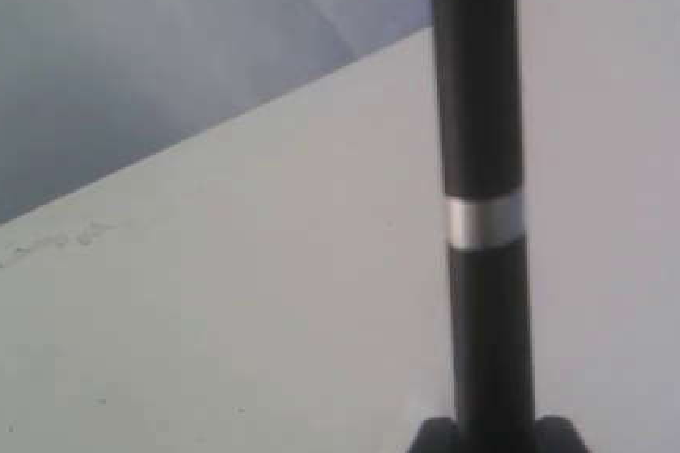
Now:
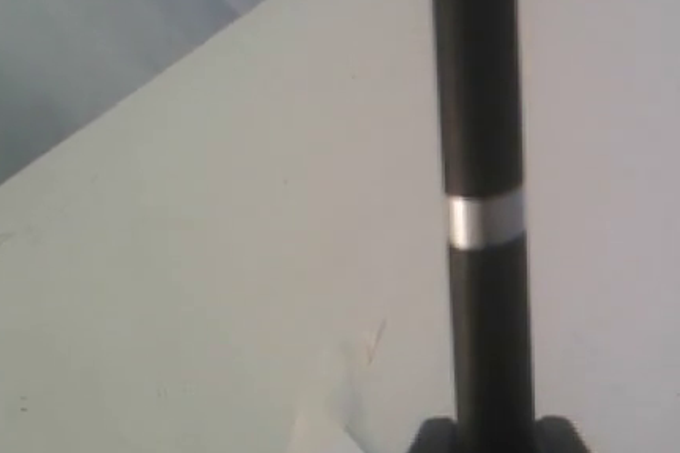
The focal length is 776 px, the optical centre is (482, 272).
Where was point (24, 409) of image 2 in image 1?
[107, 409]
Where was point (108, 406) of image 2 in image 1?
[191, 420]
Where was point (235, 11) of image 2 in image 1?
[351, 51]
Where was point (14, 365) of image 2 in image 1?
[103, 364]
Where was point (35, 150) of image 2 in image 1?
[138, 153]
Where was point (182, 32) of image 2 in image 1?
[298, 64]
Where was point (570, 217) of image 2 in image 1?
[675, 311]
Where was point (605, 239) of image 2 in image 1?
out of view
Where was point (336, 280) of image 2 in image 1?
[433, 334]
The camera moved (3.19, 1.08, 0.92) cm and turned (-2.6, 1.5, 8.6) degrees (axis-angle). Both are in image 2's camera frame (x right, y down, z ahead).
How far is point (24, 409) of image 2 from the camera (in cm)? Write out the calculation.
Match in image 1: (107, 409)
Lens distortion: small
With the camera's turn undone = (107, 409) rotated by (2.6, -1.5, -8.6) degrees = (107, 431)
Parallax in x = 107 − 24 = 83 px
Pixels from centre = 107 − 482 = -375 px
Depth = (focal length × move right − pixels from centre × move ahead) / parallax = (776 × 3.19 − (-375) × 0.92) / 83 = (2475.44 − (-345)) / 83 = 2820.44 / 83 = 34.0 cm
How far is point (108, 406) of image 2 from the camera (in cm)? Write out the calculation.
Match in image 1: (191, 420)
Lens distortion: small
With the camera's turn undone = (191, 420) rotated by (2.6, -1.5, -8.6) degrees = (193, 428)
Parallax in x = 193 − 108 = 85 px
Pixels from centre = 193 − 482 = -289 px
Depth = (focal length × move right − pixels from centre × move ahead) / parallax = (776 × 3.19 − (-289) × 0.92) / 85 = (2475.44 − (-265.88)) / 85 = 2741.32 / 85 = 32.3 cm
